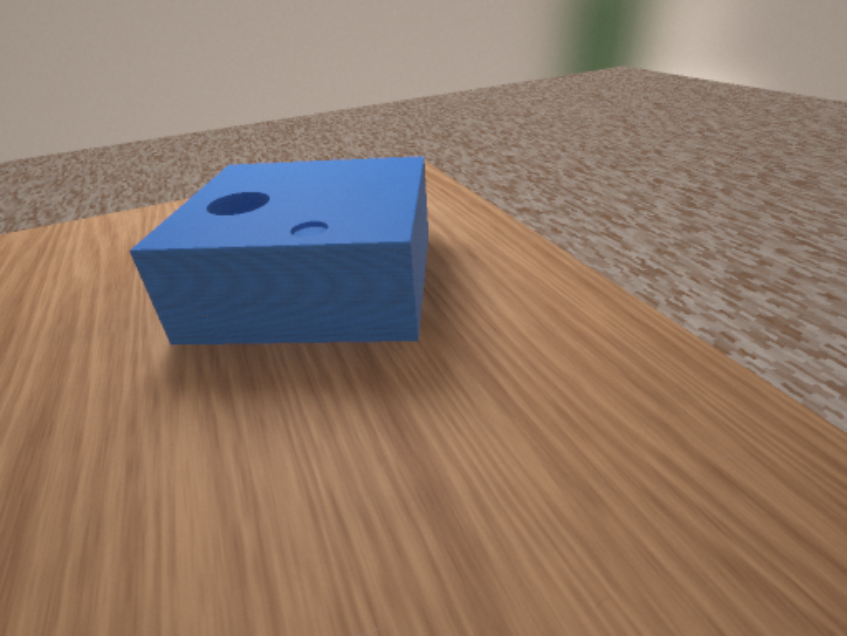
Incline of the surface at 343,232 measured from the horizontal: 0°
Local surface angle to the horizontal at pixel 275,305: 90°
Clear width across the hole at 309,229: 0.023 m
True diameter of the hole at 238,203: 0.042 m
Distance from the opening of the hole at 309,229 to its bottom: 0.004 m
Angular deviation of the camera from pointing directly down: 55°
